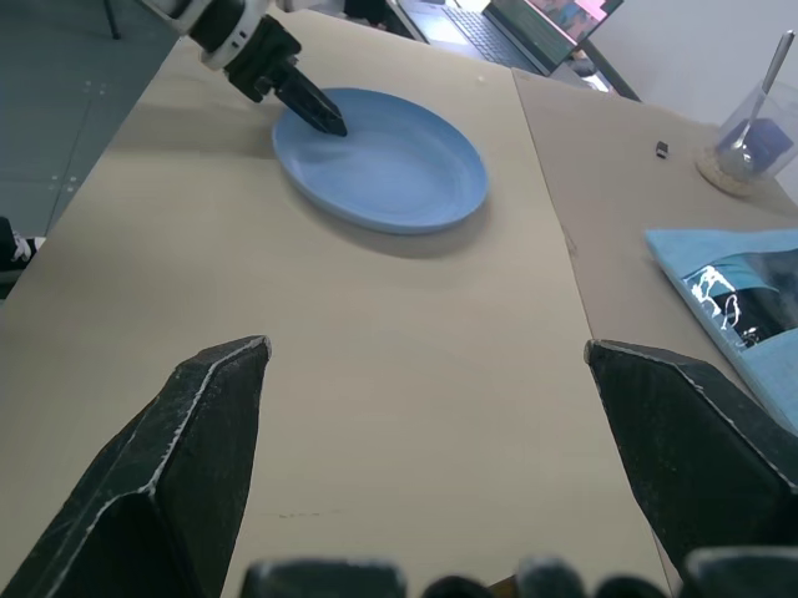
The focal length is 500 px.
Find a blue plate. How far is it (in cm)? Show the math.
Pixel: (385, 157)
Edge pixels: (274, 126), (485, 196)
Apparent span = sqrt((485 - 274)^2 + (196 - 126)^2) = 222 px
True span ≈ 19.0 cm
Distance from the camera = focal length * true span / apparent span = 500 * 19.0 / 222 = 42.8 cm
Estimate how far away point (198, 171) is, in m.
0.381
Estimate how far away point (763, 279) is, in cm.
42.8
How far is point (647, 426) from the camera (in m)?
0.082
